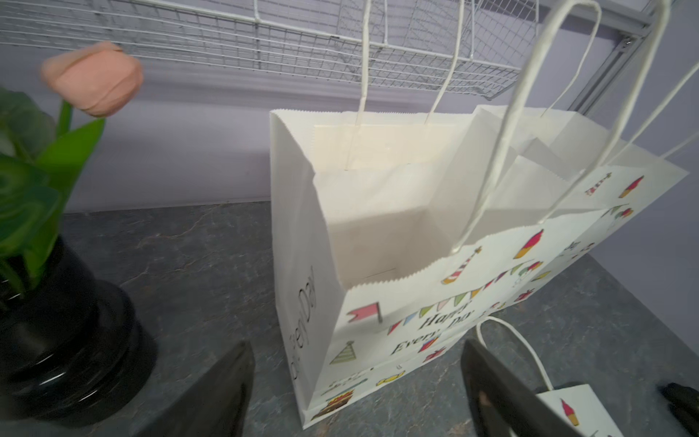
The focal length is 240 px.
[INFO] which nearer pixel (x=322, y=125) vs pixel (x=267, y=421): Pixel (x=322, y=125)
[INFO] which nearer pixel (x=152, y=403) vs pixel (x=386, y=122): Pixel (x=386, y=122)
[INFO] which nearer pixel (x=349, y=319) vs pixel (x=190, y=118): Pixel (x=349, y=319)
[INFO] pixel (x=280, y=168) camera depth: 177mm
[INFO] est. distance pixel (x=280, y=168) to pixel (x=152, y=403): 281mm
